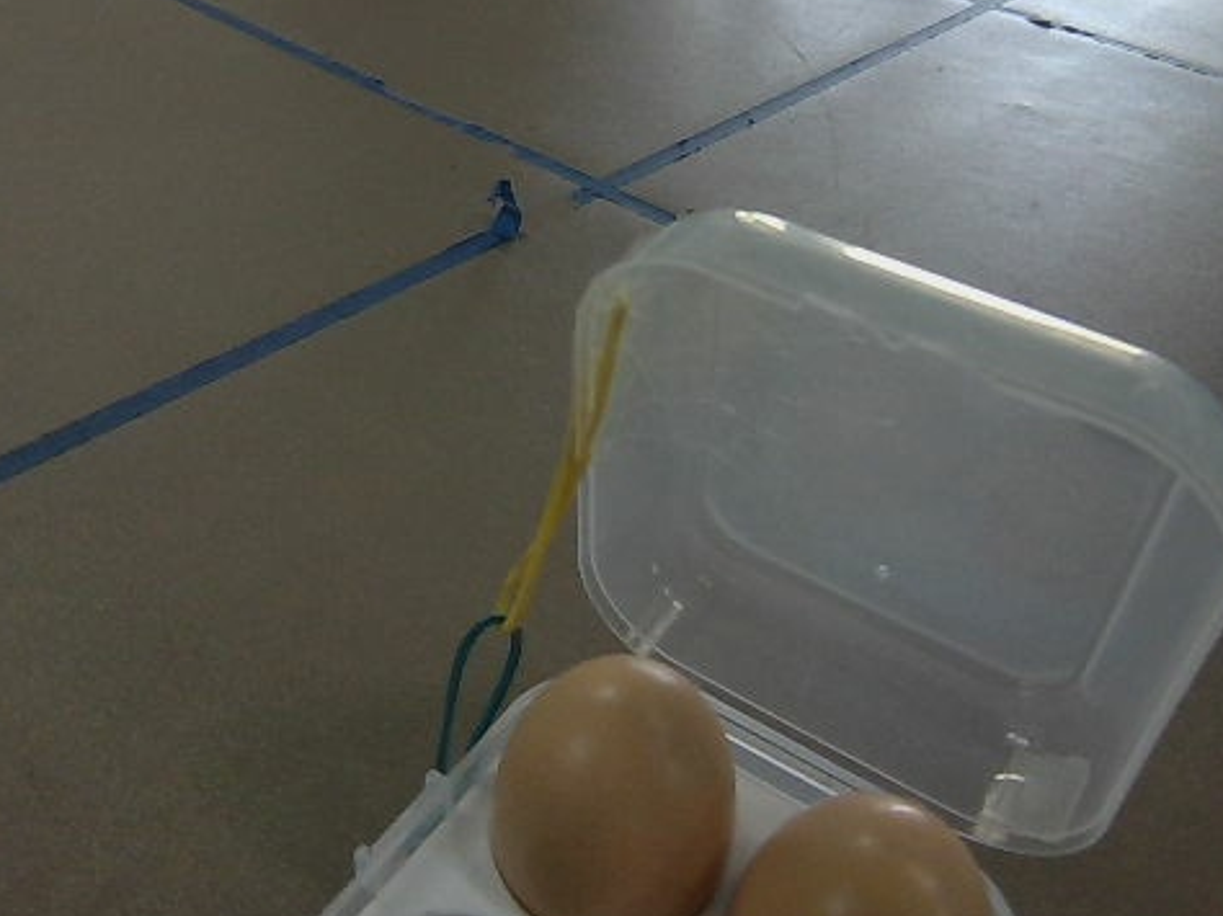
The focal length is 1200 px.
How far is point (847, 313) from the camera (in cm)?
16.8
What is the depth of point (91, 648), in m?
0.277
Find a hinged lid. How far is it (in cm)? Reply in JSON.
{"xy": [932, 525], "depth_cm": 19.7}
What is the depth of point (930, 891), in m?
0.168
